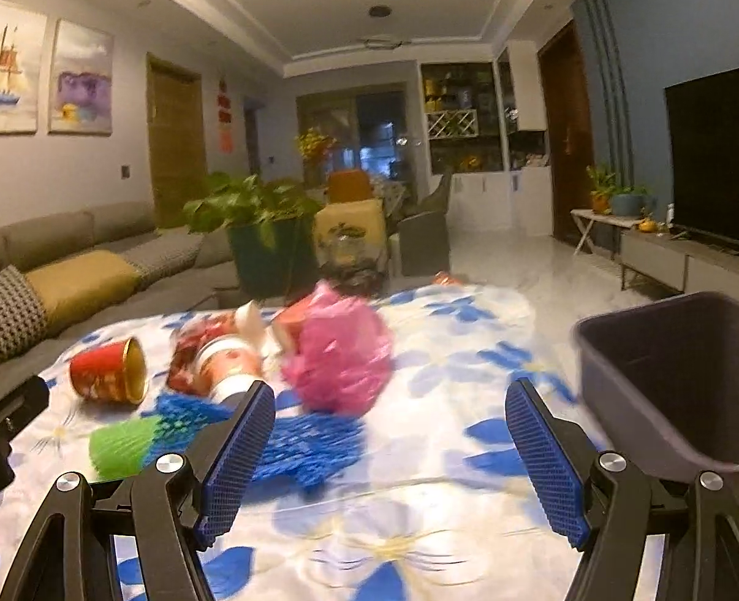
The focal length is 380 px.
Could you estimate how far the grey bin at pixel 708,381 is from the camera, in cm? 29.9 centimeters
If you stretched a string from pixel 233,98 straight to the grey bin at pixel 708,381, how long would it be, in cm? 475.0 centimeters
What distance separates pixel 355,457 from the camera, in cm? 24.1 centimeters
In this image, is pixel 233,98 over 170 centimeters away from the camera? yes
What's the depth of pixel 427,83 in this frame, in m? 4.436 meters
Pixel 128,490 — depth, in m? 0.064 meters
